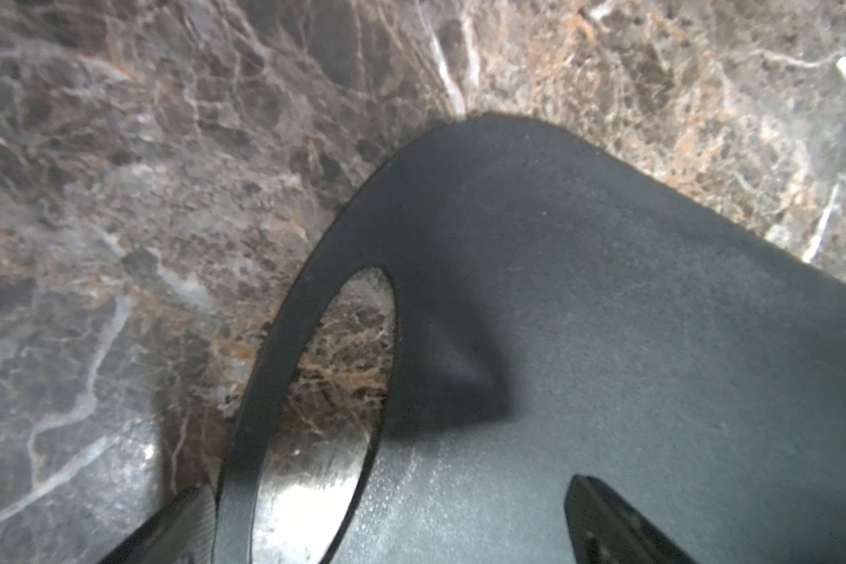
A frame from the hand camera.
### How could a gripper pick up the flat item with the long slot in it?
Put one finger through the slot and close on the narrow strip along the outer edge.

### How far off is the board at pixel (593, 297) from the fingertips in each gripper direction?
right by 7.0cm, up by 3.7cm and forward by 4.4cm

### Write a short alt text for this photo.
A dark board with a handle slot lies on a brown and grey marbled surface, seen from a gripper's camera.

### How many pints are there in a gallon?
8 pints

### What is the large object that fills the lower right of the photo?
A dark cutting board

